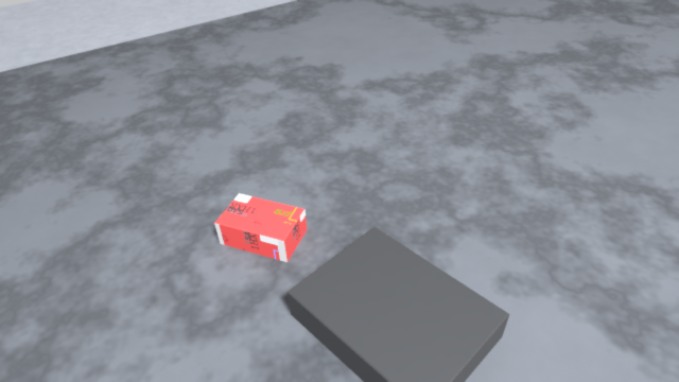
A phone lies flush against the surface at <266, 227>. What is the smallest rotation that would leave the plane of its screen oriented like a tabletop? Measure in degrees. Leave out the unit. 0
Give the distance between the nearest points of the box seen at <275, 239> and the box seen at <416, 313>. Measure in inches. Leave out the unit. 1.6
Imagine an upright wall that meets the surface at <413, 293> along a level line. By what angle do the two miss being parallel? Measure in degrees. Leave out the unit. 90
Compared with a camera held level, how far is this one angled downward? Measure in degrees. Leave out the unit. 40
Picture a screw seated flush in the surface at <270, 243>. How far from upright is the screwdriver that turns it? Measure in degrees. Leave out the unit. 89
